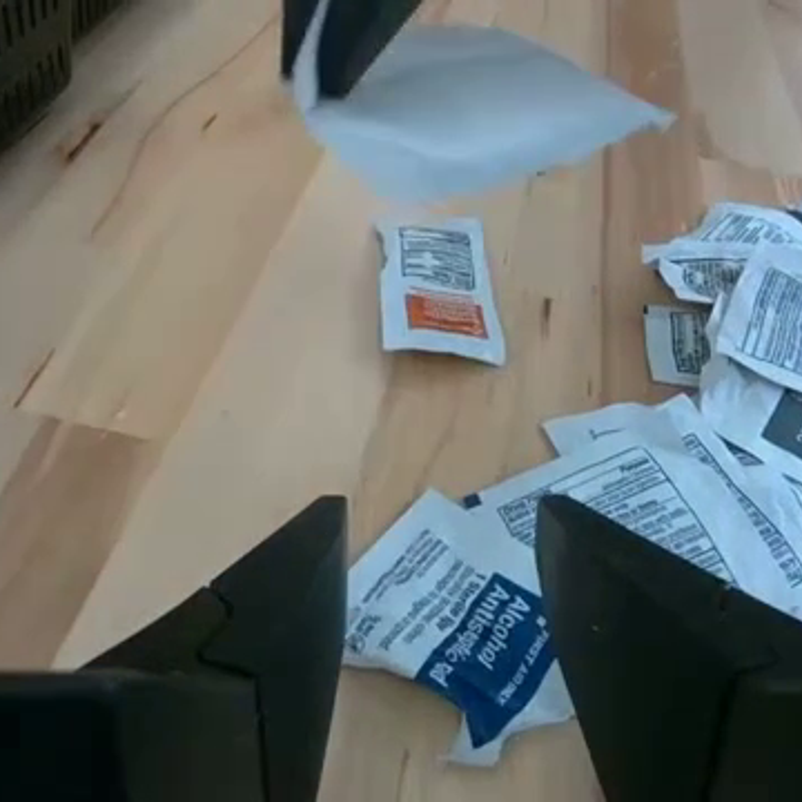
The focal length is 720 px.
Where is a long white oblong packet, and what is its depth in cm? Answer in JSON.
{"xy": [448, 627], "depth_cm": 13.5}
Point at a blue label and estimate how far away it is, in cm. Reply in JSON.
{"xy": [488, 667], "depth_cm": 13.1}
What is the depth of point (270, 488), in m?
0.159
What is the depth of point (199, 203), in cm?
22.7
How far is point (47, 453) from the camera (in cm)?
16.1
